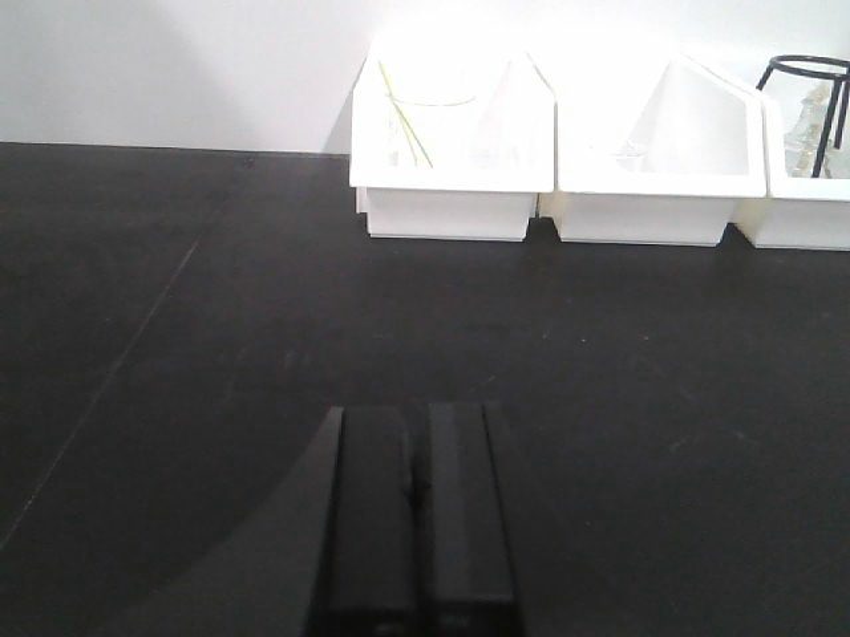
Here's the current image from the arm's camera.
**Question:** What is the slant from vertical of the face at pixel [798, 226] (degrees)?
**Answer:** 14

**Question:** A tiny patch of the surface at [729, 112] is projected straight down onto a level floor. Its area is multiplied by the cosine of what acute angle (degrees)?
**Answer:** 84

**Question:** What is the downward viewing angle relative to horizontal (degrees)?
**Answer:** 33

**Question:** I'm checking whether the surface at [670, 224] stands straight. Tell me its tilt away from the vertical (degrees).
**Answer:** 11

